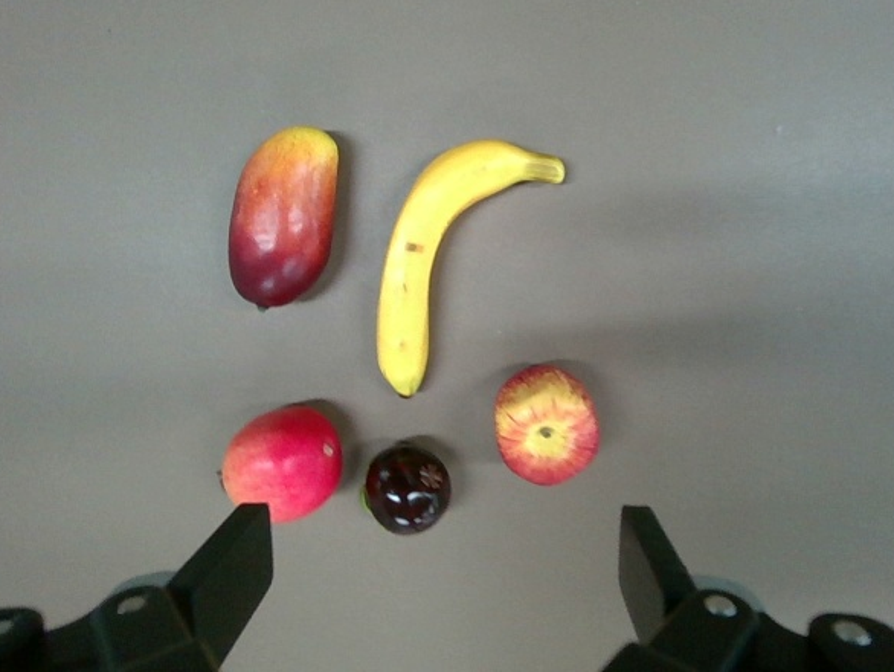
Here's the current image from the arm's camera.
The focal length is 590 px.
Input: Is the closest approach of the TCP's axis to the apple at pixel 546,426 within 3cm?
A) No B) Yes
Output: A)
Input: I'd like the distance from the camera to the apple at pixel 546,426.
A) 142.1cm B) 71.9cm C) 36.4cm D) 18.4cm
Output: C)
Input: find the forward offset of the dark round fruit at pixel 408,481 from the fingertips along the approach axis
A) 14.6cm B) 22.0cm
Output: B)
Input: For this image, determine the depth of the yellow banana at pixel 479,168.
A) 16.9cm B) 37.3cm C) 25.1cm
Output: B)
Input: How far across, left or right, is the yellow banana at pixel 479,168 from the jaws?
Output: 0.8cm to the right.
Input: Tell me if the tool tip is pointed at the dark round fruit at pixel 408,481 with no more than 4cm of miss.
A) Yes B) No
Output: B)
